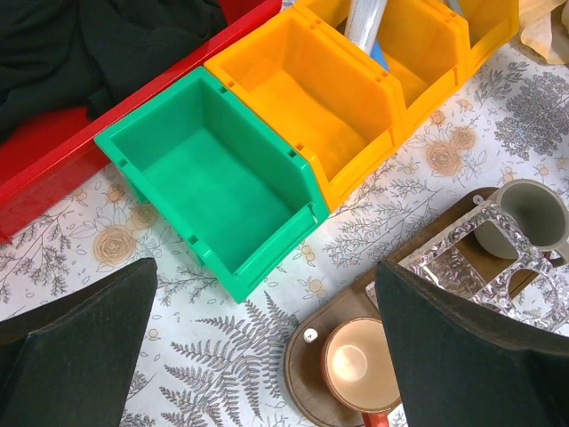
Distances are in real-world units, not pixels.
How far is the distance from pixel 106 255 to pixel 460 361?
34.4 cm

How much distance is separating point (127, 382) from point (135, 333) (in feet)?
0.050

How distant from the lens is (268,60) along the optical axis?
0.418 meters

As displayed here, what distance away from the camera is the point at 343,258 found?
0.384 metres

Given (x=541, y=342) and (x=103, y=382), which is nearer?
(x=541, y=342)

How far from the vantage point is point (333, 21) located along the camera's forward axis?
1.513 feet

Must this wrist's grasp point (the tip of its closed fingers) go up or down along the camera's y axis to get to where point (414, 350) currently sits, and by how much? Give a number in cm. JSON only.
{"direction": "down", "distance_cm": 1.9}

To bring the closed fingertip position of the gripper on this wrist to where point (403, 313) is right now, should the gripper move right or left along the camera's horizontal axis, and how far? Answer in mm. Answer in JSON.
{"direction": "right", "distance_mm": 44}

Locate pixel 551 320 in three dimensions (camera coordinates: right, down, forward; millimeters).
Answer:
(257, 103, 372)

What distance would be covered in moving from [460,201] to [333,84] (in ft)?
0.582

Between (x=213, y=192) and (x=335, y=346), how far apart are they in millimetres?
198

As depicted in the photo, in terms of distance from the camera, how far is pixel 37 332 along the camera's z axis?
7.5 cm

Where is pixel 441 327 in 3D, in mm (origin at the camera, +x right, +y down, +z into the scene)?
(38, 28, 94)

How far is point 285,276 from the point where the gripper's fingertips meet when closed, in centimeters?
22.5

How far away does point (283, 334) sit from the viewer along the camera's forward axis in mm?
350

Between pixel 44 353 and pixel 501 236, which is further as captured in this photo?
pixel 501 236

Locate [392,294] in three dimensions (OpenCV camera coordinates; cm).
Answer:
(3.6, 2.8, 13.0)

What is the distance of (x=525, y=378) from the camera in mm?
64

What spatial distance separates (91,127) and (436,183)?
352 mm

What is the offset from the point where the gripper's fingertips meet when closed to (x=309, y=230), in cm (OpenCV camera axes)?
(3.0, -0.4, 20.7)

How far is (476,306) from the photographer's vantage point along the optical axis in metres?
0.098

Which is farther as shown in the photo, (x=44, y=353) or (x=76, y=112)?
(x=76, y=112)

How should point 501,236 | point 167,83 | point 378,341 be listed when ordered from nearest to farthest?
point 378,341 → point 501,236 → point 167,83

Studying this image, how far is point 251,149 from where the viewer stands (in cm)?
36.9

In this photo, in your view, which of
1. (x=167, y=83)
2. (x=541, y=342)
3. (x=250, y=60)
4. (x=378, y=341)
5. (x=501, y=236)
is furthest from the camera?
(x=250, y=60)

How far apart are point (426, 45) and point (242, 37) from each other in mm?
213

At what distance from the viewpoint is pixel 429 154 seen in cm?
44.1
